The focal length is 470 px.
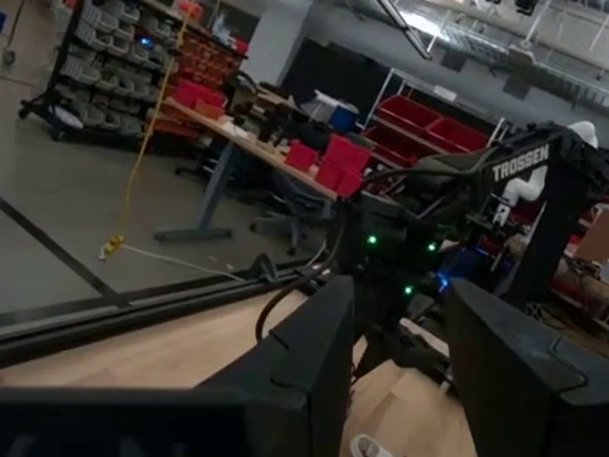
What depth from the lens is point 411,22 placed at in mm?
4739

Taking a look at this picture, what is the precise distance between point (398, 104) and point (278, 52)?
1639 mm

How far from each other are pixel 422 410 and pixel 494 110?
4480 mm

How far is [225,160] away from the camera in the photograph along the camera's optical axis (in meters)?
3.223

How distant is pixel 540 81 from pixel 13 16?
5.245 m

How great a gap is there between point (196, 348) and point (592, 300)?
7.955ft

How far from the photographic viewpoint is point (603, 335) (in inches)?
91.13

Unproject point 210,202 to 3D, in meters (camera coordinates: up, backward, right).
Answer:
(0.183, -3.366, -0.640)

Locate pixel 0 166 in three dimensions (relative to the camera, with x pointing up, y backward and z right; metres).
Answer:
(0.383, -3.089, -1.847)

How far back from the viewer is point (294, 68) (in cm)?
509.1

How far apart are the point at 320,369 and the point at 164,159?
16.866ft

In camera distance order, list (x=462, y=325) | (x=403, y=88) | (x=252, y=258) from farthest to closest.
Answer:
(x=403, y=88), (x=252, y=258), (x=462, y=325)

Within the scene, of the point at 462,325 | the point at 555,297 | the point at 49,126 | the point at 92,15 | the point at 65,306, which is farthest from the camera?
the point at 49,126

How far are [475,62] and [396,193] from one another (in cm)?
468.3

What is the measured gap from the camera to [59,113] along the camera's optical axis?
404.8 centimetres

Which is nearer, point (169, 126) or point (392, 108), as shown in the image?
point (392, 108)

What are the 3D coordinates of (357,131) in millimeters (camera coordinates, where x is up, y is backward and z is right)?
(976, -4674, 548)

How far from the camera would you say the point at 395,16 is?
469.8cm

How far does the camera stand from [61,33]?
3.847 m

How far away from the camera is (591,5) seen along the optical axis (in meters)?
3.033

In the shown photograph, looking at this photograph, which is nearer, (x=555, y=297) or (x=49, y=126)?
(x=555, y=297)

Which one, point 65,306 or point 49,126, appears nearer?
point 65,306

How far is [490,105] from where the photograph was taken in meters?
4.508
